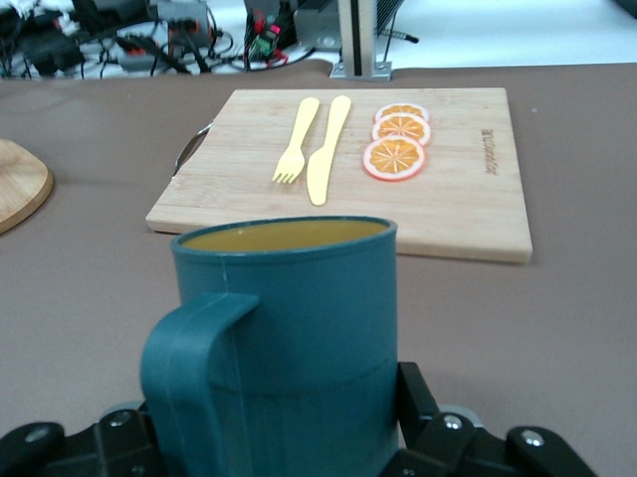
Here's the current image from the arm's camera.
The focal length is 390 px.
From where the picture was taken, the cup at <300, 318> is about 0.103 meters away.
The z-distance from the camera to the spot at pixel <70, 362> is 0.284 meters.
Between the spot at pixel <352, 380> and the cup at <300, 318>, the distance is 0.027 meters.
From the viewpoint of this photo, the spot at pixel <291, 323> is 0.102 meters away.
